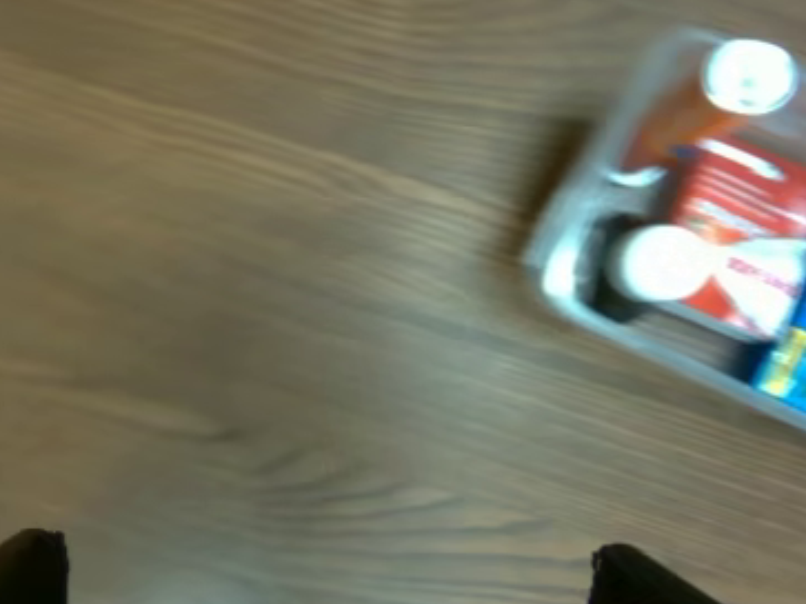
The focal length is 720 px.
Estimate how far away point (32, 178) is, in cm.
40.7
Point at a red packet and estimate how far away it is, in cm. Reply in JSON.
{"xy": [753, 200], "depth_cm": 35.6}
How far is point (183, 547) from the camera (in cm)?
40.4
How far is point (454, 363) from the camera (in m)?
0.40
